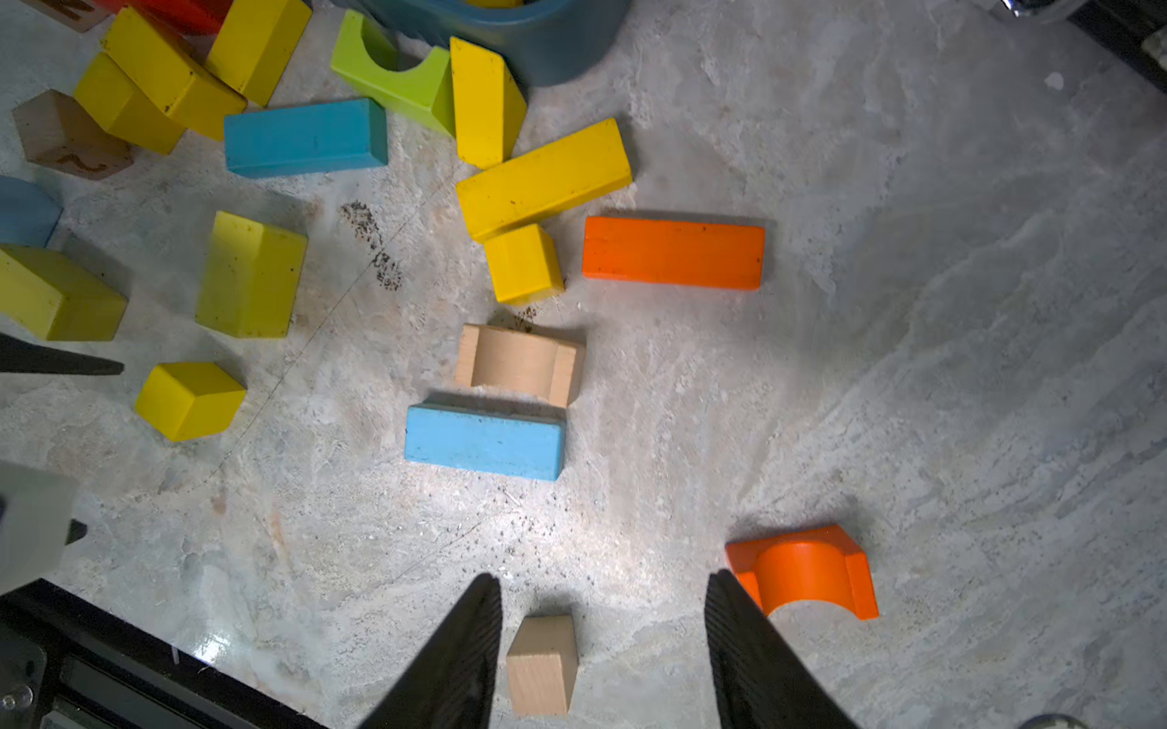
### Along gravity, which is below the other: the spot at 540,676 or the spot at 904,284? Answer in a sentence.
The spot at 904,284 is lower.

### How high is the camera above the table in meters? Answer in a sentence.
The camera is at 0.226m.

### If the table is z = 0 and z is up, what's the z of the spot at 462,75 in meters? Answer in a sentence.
Its height is 0.029m.

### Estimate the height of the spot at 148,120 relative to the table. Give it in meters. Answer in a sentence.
Its height is 0.016m.

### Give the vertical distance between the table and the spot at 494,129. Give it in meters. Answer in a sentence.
It's 0.016m up.

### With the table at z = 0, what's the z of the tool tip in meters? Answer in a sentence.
The drop is 0.133m.

